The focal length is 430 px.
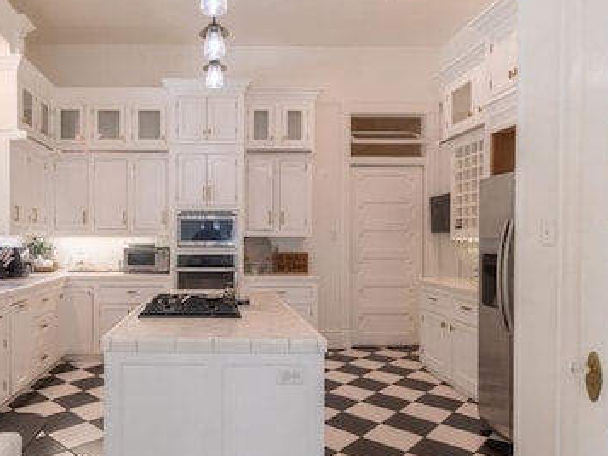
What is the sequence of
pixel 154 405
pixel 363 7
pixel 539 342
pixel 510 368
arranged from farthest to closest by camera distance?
pixel 363 7 > pixel 510 368 > pixel 539 342 > pixel 154 405

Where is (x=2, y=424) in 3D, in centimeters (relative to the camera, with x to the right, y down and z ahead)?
(-207, 136, 255)

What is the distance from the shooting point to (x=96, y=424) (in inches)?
106

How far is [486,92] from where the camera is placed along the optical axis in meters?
3.92

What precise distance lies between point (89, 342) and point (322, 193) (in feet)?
10.2

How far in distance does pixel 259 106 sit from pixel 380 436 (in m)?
3.39

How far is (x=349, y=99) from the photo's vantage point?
211 inches

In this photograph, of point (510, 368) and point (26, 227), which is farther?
point (26, 227)

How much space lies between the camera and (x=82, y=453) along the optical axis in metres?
2.31

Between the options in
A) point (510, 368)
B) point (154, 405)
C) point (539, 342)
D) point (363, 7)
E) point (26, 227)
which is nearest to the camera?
point (154, 405)

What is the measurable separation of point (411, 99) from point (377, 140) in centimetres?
61

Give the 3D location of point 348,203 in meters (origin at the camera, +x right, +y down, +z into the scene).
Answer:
(0.45, -0.28, 5.33)

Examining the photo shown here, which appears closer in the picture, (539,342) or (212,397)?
(212,397)

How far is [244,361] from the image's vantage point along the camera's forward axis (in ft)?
5.60

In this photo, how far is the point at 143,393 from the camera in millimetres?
1619

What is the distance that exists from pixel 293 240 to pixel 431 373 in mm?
1954

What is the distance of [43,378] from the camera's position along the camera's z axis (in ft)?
11.3

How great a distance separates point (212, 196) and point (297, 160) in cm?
107

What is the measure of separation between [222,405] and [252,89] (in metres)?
3.79

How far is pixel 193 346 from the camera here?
65.3 inches

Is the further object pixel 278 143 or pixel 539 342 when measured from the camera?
pixel 278 143

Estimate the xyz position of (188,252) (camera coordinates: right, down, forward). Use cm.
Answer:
(-122, 26, 431)

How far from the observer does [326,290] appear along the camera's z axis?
5.24 meters
